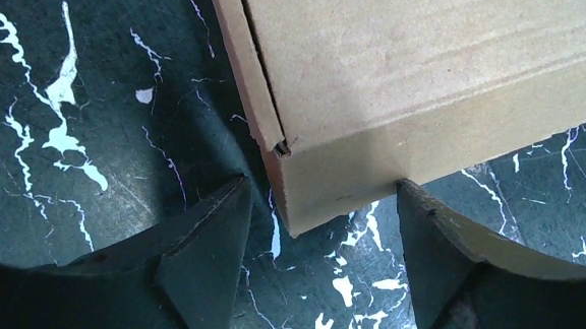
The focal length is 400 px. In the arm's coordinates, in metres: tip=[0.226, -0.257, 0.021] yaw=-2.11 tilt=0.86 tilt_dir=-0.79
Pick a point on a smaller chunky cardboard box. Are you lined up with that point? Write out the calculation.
Smaller chunky cardboard box: pixel (419, 33)
Going straight down, the gripper lands at: (321, 189)
Error right in the image ≈ 0.015 m
Error up in the image ≈ 0.051 m
Image right, in the arm's axes = (cos(yaw), sin(yaw)) = (cos(-2.11), sin(-2.11)) = (-0.513, -0.858)
Image up, in the arm's axes = (-sin(yaw), cos(yaw)) = (0.858, -0.513)
Move = error right × image right + error up × image up = 0.015 × (-0.513, -0.858) + 0.051 × (0.858, -0.513) = (0.036, -0.039) m
Goal = tip + move = (0.226, -0.257) + (0.036, -0.039) = (0.262, -0.296) m
Distance to move = √(0.036² + (-0.039)²) = 0.053 m
Lined up (within 0.02 m)? 0.053 ≥ 0.02, so no
